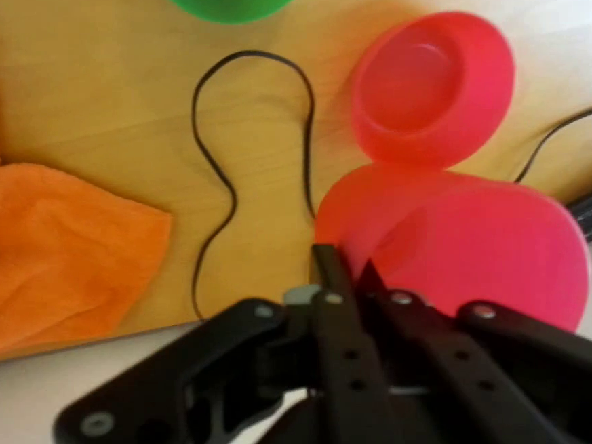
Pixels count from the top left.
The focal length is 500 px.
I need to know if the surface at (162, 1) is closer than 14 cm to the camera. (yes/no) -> no
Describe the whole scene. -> A black gripper reaches over a light wooden surface towards bright pink plastic containers. An orange cloth lies on the left, with a dark cord looping across the middle. Part of something green shows at the top edge.
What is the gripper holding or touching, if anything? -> The gripper's jaws are at the rim of a pink cup lying on its side.
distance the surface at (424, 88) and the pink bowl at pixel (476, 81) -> ~3.9 cm
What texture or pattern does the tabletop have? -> Light wood grain
